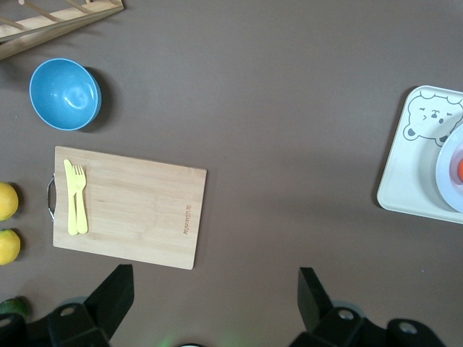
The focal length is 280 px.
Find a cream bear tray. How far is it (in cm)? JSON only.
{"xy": [431, 116], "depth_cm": 57.5}
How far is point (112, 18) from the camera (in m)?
0.56
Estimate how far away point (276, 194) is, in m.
0.62
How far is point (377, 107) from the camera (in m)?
0.58
